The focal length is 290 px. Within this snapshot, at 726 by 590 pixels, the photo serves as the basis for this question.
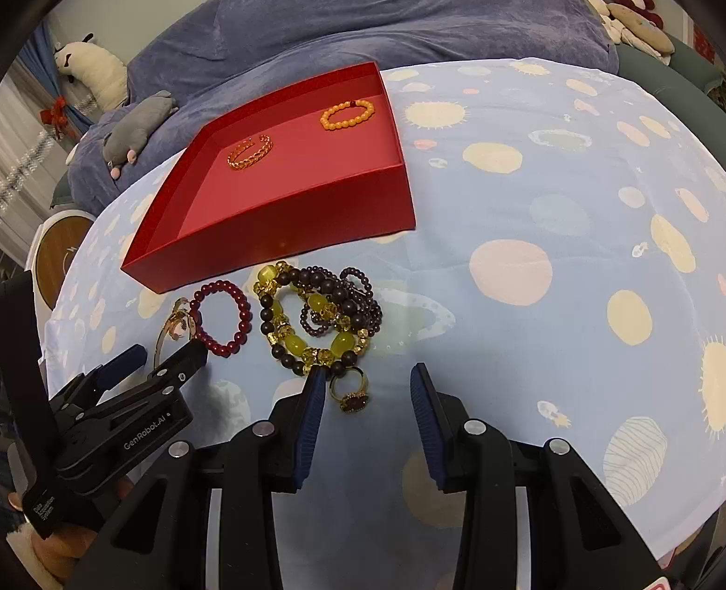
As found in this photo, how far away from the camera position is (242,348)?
6.73 inches

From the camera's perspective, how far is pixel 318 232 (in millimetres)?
174

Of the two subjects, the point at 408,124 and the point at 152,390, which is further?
the point at 408,124

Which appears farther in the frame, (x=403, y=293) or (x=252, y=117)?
(x=252, y=117)

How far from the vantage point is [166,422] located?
107 millimetres

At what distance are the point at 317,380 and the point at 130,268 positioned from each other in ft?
0.666

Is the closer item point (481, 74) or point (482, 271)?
point (482, 271)

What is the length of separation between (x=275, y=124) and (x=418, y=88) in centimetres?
18.8

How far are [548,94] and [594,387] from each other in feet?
1.089

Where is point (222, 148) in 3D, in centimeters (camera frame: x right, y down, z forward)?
(-20.0, -20.9, 33.7)

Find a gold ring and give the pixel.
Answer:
(353,397)

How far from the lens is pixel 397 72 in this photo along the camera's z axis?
0.328m

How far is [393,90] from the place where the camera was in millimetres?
294

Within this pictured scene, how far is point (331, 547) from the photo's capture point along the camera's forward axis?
10.1 centimetres

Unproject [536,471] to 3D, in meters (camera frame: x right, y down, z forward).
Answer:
(0.050, 0.051, 0.061)

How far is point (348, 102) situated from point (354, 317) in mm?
281

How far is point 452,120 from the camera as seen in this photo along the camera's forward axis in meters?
0.230

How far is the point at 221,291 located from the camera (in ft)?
0.657
